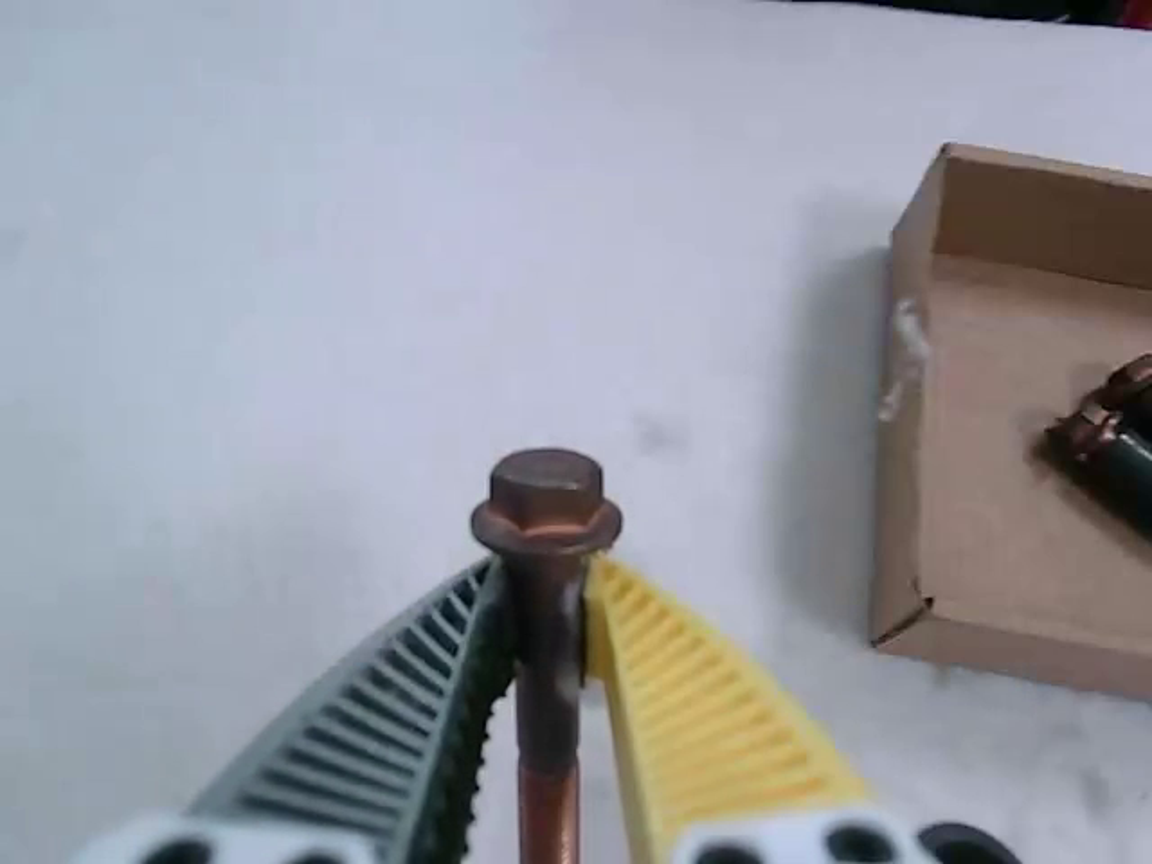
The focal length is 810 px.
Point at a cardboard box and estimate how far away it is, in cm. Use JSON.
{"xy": [1021, 252], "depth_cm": 27.9}
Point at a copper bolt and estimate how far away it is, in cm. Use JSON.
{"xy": [546, 517], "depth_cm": 10.9}
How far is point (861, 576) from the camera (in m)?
0.237
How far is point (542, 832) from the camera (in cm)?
12.5
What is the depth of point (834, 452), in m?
0.257
